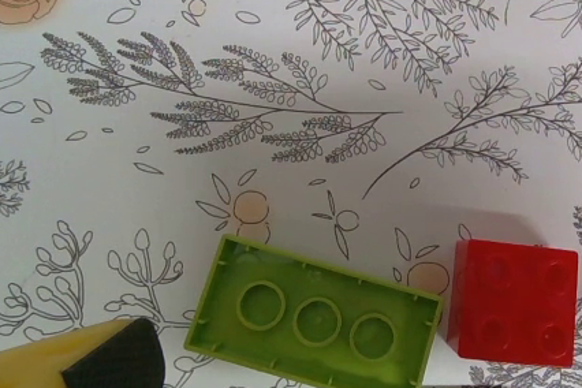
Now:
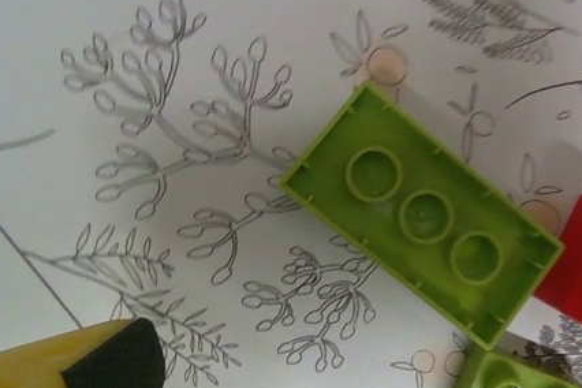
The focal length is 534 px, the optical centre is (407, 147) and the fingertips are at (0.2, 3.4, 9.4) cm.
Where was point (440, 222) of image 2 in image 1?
[333, 319]
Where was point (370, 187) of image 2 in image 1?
[265, 316]
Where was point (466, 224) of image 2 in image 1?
[354, 313]
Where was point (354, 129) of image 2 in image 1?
[232, 274]
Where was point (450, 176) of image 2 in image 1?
[325, 279]
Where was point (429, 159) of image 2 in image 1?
[303, 272]
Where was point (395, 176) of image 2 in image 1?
[279, 299]
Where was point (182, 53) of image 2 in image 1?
[83, 269]
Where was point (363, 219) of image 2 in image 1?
[269, 344]
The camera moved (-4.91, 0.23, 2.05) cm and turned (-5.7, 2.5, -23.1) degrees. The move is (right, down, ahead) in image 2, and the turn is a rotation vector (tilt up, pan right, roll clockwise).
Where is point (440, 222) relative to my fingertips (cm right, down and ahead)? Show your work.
Same point in image 1: (333, 319)
Lens distortion: small
Without the rotation = (333, 319) rotated by (5.7, -2.5, 23.1) degrees = (261, 218)
Shift in x = 261 - 440 = -179 px
Pixels from centre = 261 - 407 = -146 px
Depth = (focal length × move right - pixels from centre × move ahead) / shift = (534 × (-4.91) - (-146) × 2.05) / (-179) = (-2621.94 - (-299.3)) / (-179) = -2322.64 / (-179) = 13.0 cm
Right of the camera = (x - centre x) × depth / focal length = (440 - 407) × 13.0 / 534 = 0.8 cm
Down from the camera = (y - centre y) × depth / focal length = (222 - 147) × 13.0 / 534 = 1.8 cm
From the fingertips = (right, down, depth) - fingertips = (0.8, 1.8, 13.0) - (0.2, 3.4, 9.4) = (0.6, -1.6, 3.6) cm
Would closing now pinch that exact spot? no
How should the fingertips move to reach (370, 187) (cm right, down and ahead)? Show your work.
Same point in image 1: (265, 316)
Lens distortion: small
Without the rotation = (265, 316) rotated by (5.7, -2.5, 23.1) degrees = (199, 190)
Shift in x = 199 - 370 = -171 px
Pixels from centre = 199 - 407 = -208 px
Depth = (focal length × move right - pixels from centre × move ahead) / shift = (534 × (-4.91) - (-208) × 2.05) / (-171) = (-2621.94 - (-426.4)) / (-171) = -2195.54 / (-171) = 12.8 cm
Right of the camera = (x - centre x) × depth / focal length = (370 - 407) × 12.8 / 534 = -0.9 cm
Down from the camera = (y - centre y) × depth / focal length = (187 - 147) × 12.8 / 534 = 1.0 cm
From the fingertips = (right, down, depth) - fingertips = (-0.9, 1.0, 12.8) - (0.2, 3.4, 9.4) = (-1.1, -2.4, 3.4) cm
Would closing now pinch that exact spot? no
